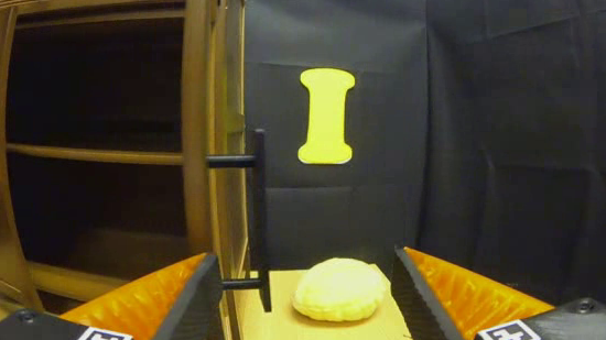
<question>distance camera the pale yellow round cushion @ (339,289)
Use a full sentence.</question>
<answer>The pale yellow round cushion @ (339,289) has a depth from the camera of 61.1cm.</answer>
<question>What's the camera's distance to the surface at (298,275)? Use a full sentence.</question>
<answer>The surface at (298,275) is at a depth of 86.0cm.</answer>
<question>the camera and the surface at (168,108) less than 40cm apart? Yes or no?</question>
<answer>No.</answer>
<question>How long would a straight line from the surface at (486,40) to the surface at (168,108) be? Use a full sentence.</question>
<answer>The surface at (486,40) and the surface at (168,108) are 83.6cm apart.</answer>
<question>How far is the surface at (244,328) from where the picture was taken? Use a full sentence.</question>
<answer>Relative to the camera, the surface at (244,328) sits at a depth of 60.9cm.</answer>
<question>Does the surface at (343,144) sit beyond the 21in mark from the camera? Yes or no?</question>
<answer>Yes.</answer>
